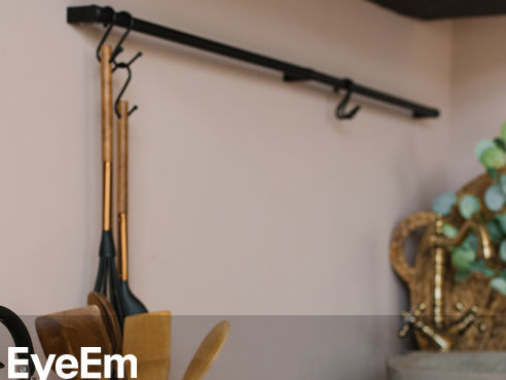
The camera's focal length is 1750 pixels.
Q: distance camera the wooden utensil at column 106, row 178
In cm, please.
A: 216.9 centimetres or so.
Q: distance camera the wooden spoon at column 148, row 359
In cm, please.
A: 200.5 centimetres or so.
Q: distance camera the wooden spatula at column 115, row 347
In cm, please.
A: 202.7 centimetres or so.
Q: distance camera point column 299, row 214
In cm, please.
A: 269.9 centimetres or so.
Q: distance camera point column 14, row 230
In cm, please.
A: 207.2 centimetres or so.
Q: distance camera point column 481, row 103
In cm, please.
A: 327.4 centimetres or so.
